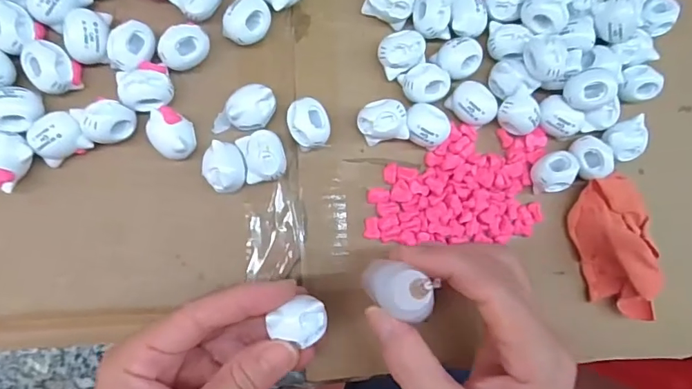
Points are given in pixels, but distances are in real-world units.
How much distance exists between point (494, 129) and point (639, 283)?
0.11 meters

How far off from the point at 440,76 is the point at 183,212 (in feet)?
0.51

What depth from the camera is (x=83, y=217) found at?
0.804ft

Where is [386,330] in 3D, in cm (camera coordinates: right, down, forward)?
(1.8, 5.9, 20.7)

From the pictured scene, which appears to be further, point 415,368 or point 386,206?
point 386,206

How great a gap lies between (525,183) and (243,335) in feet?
0.57

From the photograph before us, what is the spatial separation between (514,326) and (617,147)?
0.14 metres

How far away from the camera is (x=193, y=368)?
8.79 inches

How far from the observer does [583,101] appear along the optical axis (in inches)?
10.01

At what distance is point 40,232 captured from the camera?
24.1 centimetres

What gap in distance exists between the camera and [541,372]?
19.0cm

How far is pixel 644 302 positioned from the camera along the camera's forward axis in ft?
0.86

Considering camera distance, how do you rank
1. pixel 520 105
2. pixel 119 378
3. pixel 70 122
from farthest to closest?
pixel 520 105 > pixel 70 122 > pixel 119 378

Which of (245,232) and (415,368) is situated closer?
(415,368)

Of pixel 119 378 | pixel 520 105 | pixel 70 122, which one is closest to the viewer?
pixel 119 378

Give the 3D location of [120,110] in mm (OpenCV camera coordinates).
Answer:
(-111, -42, 234)

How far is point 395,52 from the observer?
0.25 meters

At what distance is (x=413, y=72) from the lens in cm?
25.7

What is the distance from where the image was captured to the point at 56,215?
0.797 ft

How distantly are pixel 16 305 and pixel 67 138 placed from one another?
0.09 m

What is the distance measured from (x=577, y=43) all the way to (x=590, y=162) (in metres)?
0.07

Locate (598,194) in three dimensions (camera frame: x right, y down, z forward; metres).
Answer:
(0.142, 0.000, 0.268)

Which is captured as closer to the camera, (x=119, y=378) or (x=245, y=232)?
(x=119, y=378)
